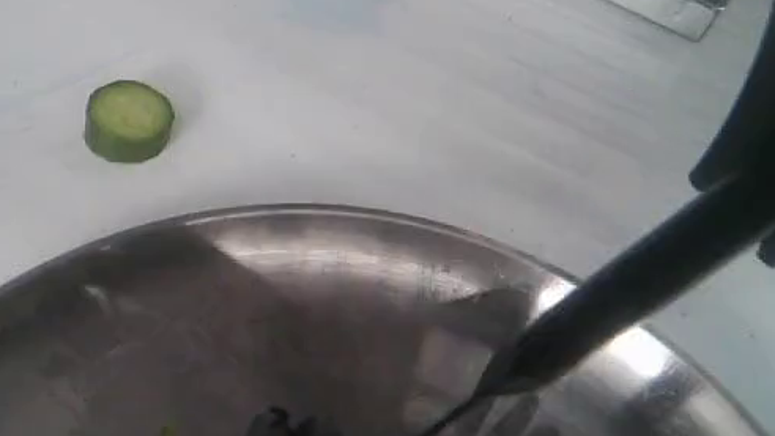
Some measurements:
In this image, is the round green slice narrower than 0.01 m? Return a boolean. False
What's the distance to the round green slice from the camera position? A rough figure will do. Estimated at 0.25 m.
